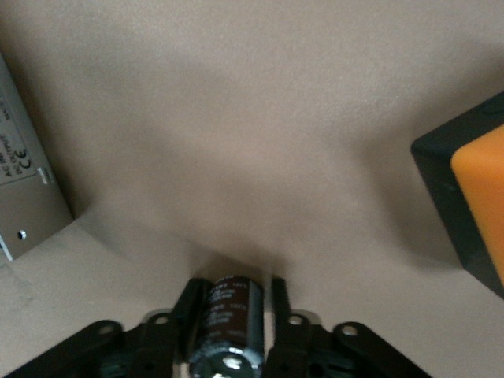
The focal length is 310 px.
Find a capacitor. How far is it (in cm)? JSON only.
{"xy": [230, 342], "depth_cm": 10.9}
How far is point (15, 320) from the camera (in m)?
0.16
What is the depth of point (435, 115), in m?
0.13
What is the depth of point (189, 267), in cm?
14.9
